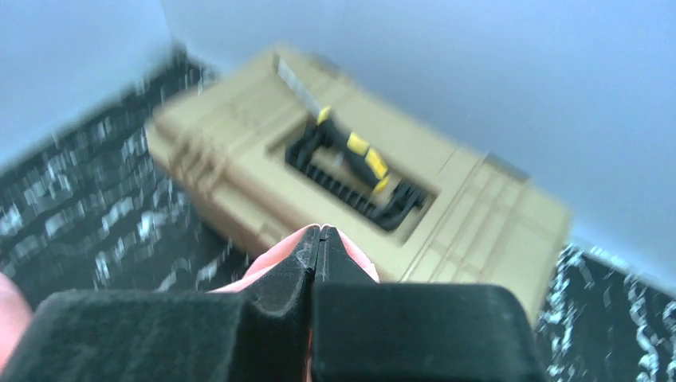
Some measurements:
The photo places pixel (343, 39) at a depth of 57.6 cm.
The depth of pixel (216, 207) is 35.7 cm.
From the viewpoint of this photo, pixel (277, 47) is 45.6 cm away.
Measured in 3D, the distance from pixel (603, 109) to pixel (343, 39) is 39.6 cm.
Relative to the camera, pixel (194, 268) sits at a depth of 49.2 cm.
Looking at pixel (309, 151) and pixel (603, 109), the one further back is pixel (603, 109).
